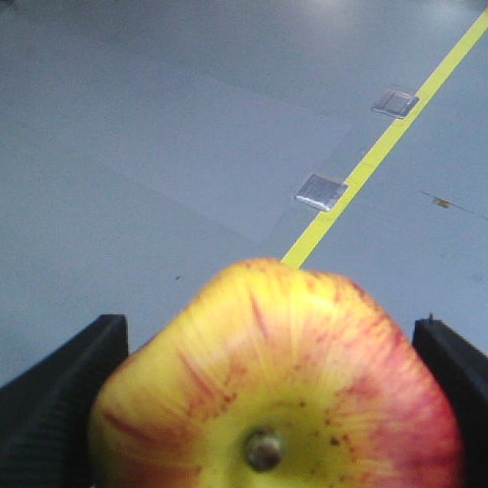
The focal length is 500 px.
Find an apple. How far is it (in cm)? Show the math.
Location: (282, 381)
Opposite edges: (114, 373), (429, 373)
Size in the image = 429 - 114 = 315 px
Actual size: about 6.3 cm
Depth = focal length * actual size / size in the image = 500 * 6.3 / 315 = 10.0 cm
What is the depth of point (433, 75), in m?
1.74
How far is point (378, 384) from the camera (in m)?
0.09
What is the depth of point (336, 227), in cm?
139.0
